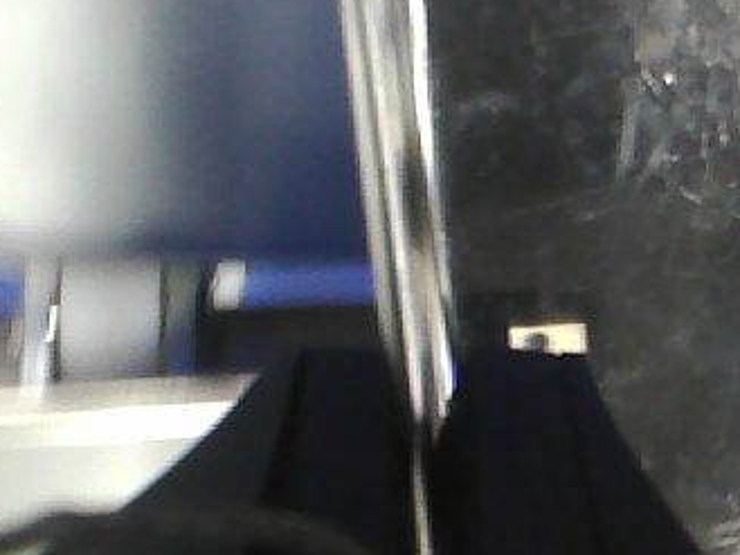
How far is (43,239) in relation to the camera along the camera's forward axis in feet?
0.849

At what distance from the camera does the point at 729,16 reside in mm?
160

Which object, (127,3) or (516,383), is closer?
(516,383)

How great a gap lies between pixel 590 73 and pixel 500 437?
7.2cm

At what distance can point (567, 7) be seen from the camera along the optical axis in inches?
5.88

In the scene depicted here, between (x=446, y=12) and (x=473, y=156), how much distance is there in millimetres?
20

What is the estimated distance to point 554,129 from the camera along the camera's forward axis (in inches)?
5.85

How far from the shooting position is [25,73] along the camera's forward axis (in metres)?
0.261

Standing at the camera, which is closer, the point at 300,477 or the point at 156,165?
the point at 300,477

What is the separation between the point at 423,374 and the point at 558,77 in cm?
5.7

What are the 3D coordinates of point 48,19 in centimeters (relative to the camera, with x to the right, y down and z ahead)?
(-7.6, -6.2, 26.3)

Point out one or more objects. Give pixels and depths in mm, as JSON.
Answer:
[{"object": "silver tray", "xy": [727, 147], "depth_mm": 160}]

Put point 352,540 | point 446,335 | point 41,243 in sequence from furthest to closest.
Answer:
1. point 41,243
2. point 446,335
3. point 352,540

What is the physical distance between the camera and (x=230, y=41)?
10.60 inches

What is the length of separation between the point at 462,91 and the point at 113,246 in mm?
136

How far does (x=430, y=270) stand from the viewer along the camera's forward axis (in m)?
0.128

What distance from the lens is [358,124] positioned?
0.481ft

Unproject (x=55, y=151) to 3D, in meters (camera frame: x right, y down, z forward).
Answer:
(-0.073, -0.030, 0.260)
